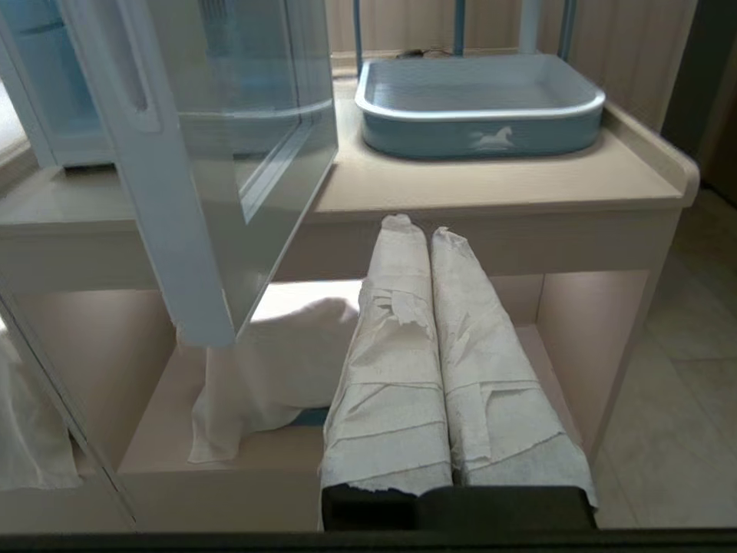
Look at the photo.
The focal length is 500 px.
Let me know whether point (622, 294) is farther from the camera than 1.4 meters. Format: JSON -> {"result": false}
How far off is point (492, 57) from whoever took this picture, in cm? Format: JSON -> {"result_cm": 90.1}
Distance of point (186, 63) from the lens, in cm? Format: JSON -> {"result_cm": 28.0}
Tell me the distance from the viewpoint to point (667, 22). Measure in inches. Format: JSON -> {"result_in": 41.8}
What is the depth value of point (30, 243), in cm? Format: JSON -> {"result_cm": 58.5}
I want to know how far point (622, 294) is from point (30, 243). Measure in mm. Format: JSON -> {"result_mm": 757}
